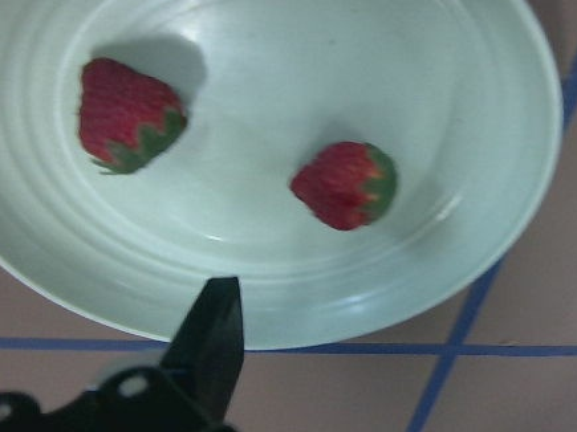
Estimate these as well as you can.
> How far across, left or right, is the red strawberry @ (130,111) from the jaws? (Unit: centimetres)
left 8.4 centimeters
> How far is the plate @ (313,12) from the end effector fingertips? (Unit: centimetres)
approx. 8.7 centimeters
> What forward distance along the approach axis separates the fingertips from the red strawberry @ (130,111)? (Unit: centimetres)
approx. 2.7 centimeters
